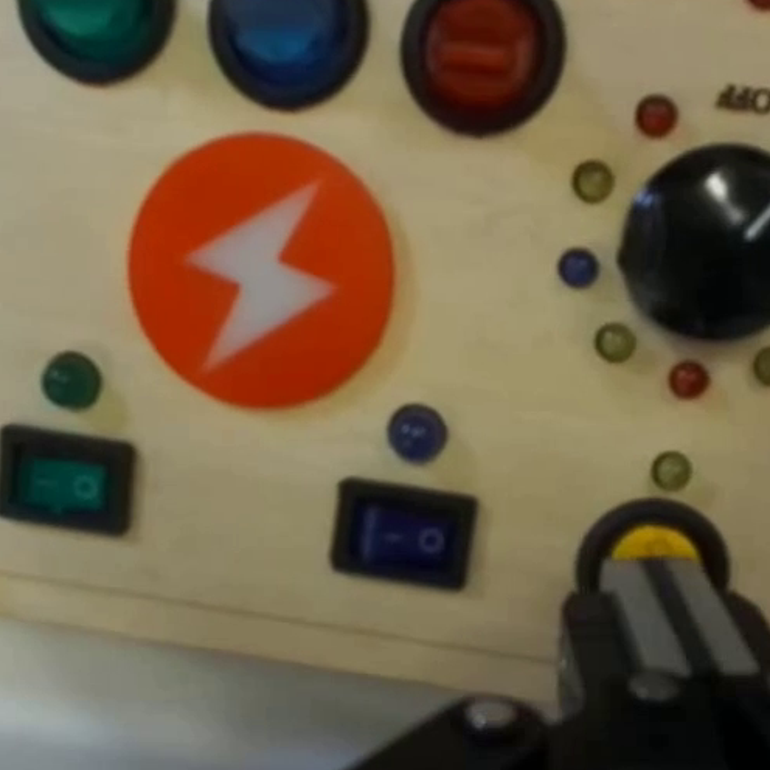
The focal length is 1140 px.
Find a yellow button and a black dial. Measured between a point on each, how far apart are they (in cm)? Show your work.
Yellow button: at (655, 539), depth ≈ 17.0 cm
Black dial: at (724, 228), depth ≈ 15.2 cm
Gap in the image plane ≈ 4.2 cm
Depth gap = 17.0 - 15.2 = 1.8 cm
Straight-line distance = √(gap in the image plane² + depth gap²) = √(4.2² + 1.8²) = 4.6 cm
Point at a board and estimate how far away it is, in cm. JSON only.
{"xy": [55, 166], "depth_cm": 16.7}
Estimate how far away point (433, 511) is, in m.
0.172
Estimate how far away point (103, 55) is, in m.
0.162
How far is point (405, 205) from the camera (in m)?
0.164
